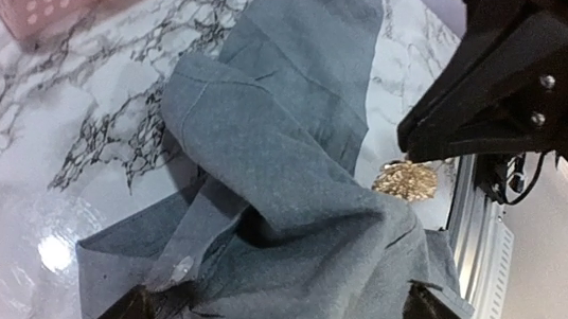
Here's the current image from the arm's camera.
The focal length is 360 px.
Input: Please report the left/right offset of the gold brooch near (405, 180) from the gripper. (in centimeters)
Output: Right by 5.2 centimeters.
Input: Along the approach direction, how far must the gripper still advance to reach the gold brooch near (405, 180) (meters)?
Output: Roughly 0.056 meters.
